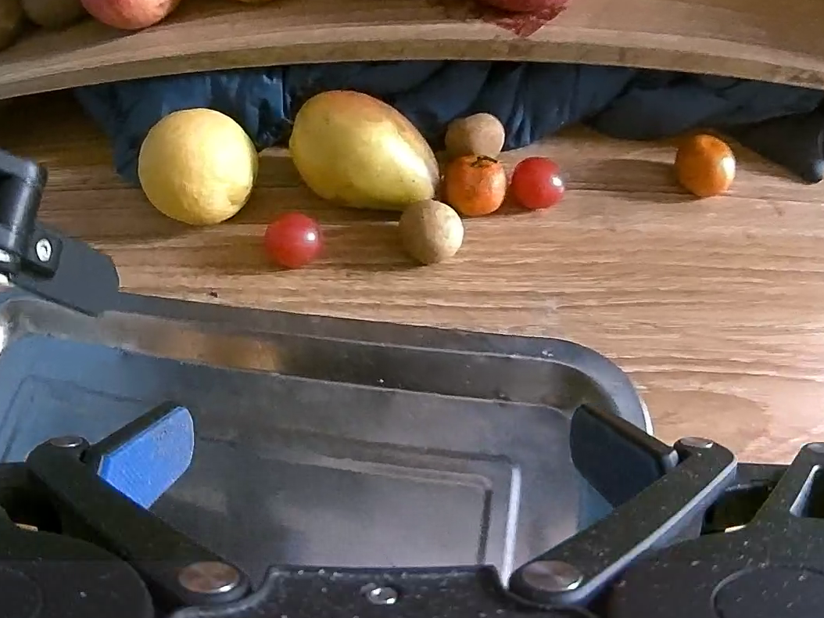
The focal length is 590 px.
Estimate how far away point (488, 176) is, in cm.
25.8
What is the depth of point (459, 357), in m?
0.21
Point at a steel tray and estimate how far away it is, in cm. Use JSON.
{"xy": [350, 443], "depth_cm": 20.5}
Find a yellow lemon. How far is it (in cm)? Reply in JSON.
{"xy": [198, 160], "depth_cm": 24.9}
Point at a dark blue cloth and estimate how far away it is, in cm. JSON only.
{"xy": [811, 132], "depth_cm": 25.7}
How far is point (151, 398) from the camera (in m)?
0.22
